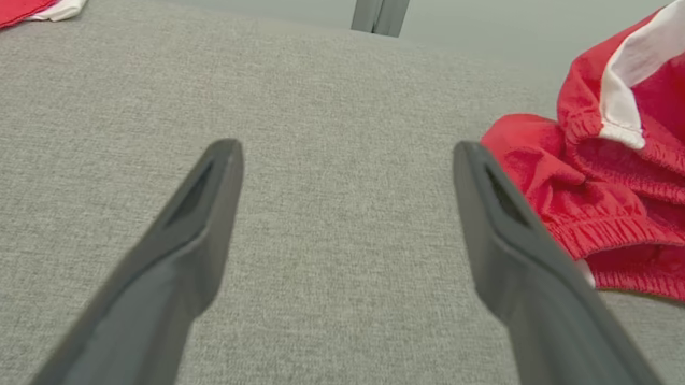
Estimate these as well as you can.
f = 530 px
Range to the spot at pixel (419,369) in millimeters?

211 millimeters.

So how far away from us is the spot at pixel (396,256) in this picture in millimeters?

247 millimeters.

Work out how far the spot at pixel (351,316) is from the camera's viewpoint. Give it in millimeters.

220 millimeters.

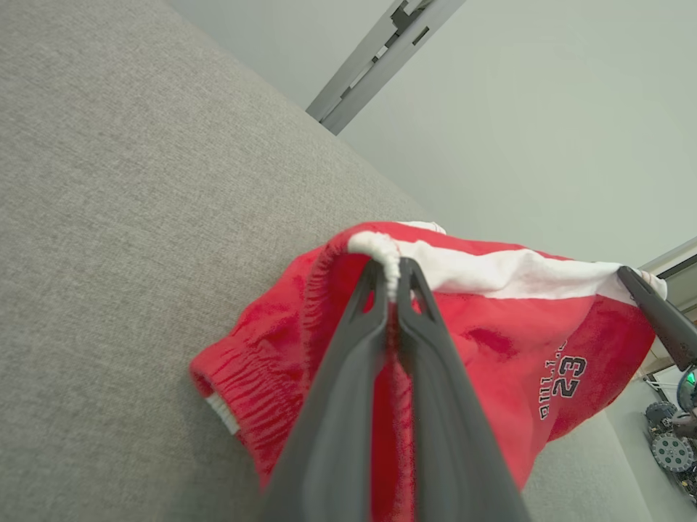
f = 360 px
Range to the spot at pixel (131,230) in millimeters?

163 millimeters.

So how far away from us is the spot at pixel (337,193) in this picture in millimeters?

300 millimeters.

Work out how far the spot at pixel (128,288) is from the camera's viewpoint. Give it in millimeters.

150 millimeters.

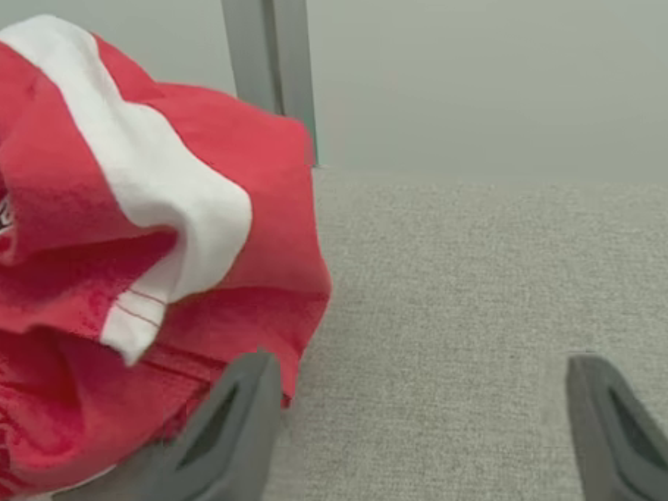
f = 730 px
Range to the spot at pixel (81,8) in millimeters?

730 millimeters.

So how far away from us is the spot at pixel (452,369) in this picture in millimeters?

262 millimeters.

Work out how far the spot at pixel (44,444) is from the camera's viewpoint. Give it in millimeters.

198 millimeters.

